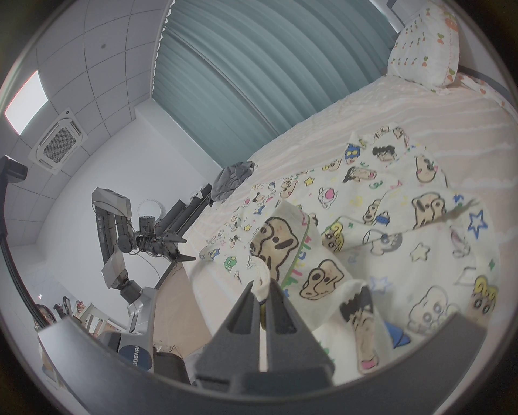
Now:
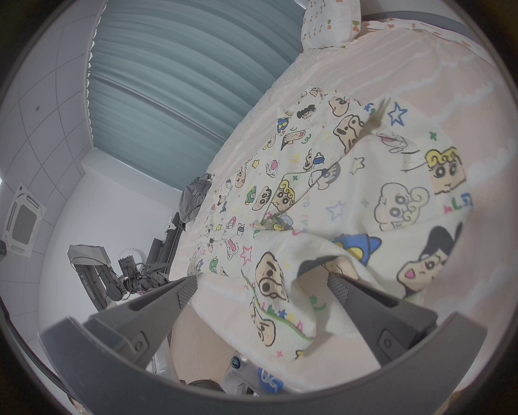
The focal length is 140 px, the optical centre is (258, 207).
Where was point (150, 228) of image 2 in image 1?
[179, 190]
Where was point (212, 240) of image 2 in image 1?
[237, 238]
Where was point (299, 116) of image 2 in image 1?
[374, 152]
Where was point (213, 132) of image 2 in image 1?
[270, 123]
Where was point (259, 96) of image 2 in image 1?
[328, 103]
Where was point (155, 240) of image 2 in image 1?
[179, 201]
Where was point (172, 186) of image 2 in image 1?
[214, 159]
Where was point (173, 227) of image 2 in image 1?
[200, 196]
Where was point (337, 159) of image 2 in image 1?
[402, 230]
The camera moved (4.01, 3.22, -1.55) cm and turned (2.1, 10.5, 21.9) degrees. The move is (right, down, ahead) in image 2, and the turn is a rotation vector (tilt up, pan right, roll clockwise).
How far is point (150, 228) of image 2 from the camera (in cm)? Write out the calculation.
Match in image 1: (179, 190)
Lens distortion: too large to triangulate
Estimated depth ≈ 224.6 cm
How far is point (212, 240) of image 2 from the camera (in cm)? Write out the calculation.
Match in image 1: (237, 238)
Lens distortion: small
Corrected for the turn = (237, 238) rotated by (-2.1, -10.5, -21.9) degrees = (225, 255)
Shift in y = 255 − 240 = 15 px
Pixels from centre = 255 − 207 = 48 px
Depth = (focal length × move down − pixels from centre × move ahead) ÷ shift = (140 × 3.22 − 48 × (-1.55)) ÷ 15 = (450.8 − (-74.4)) ÷ 15 = 525.2 ÷ 15 = 35.0 cm
